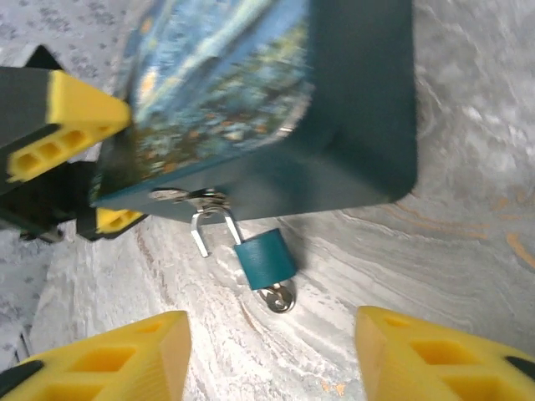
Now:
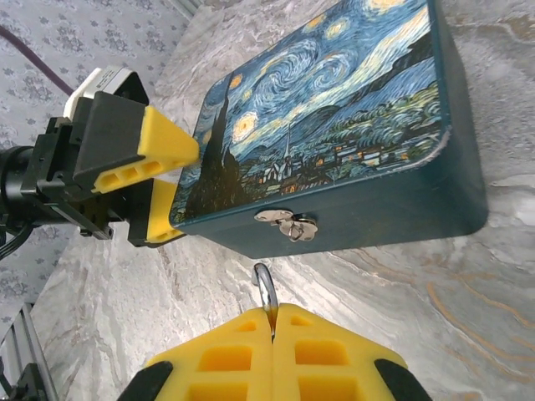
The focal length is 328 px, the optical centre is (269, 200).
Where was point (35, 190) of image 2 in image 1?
moved
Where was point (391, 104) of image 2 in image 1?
moved
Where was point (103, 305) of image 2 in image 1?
[93, 320]
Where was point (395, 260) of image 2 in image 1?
[447, 208]
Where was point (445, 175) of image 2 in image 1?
moved
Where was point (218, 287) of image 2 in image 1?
[211, 283]
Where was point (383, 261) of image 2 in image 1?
[428, 214]
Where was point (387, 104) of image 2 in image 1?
moved
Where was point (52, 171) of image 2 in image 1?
moved
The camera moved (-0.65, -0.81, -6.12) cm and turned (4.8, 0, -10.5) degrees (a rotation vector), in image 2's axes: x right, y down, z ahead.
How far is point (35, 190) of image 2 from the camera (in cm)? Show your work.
Same point in image 1: it moved, so can't triangulate
Depth: about 16.9 cm
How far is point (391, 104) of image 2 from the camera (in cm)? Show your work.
Same point in image 1: it moved, so can't triangulate
Depth: about 13.1 cm
